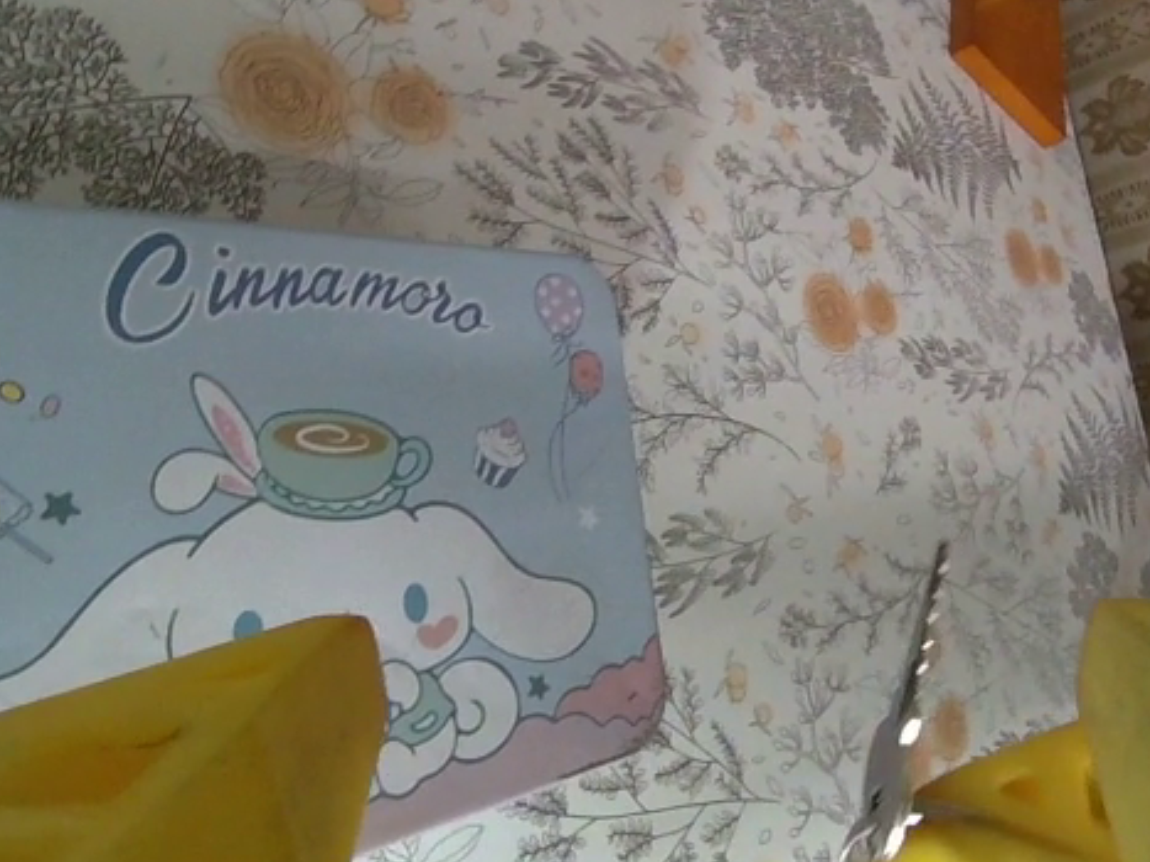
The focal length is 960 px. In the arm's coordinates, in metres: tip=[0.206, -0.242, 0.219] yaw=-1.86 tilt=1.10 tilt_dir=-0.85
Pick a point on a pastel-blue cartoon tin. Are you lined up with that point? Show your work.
Pastel-blue cartoon tin: pixel (262, 451)
Spot straight below the gripper: (117, 693)
Offset right in the picture ≈ -0.003 m
Offset up in the picture ≈ 0.044 m
Picture right, in the arm's axes = (cos(yaw), sin(yaw)) = (cos(-1.86), sin(-1.86)) = (-0.285, -0.958)
Picture up, in the arm's axes = (-sin(yaw), cos(yaw)) = (0.958, -0.285)
Move = offset right * picture right + offset up * picture up = -0.003 * (-0.285, -0.958) + 0.044 * (0.958, -0.285) = (0.043, -0.010) m
Target = tip + move = (0.206, -0.242) + (0.043, -0.010) = (0.249, -0.252) m
Length of the move = sqrt(0.043^2 + (-0.010)^2) = 0.044 m
Lined up (within 0.02 m)? 0.044 >= 0.02, so no
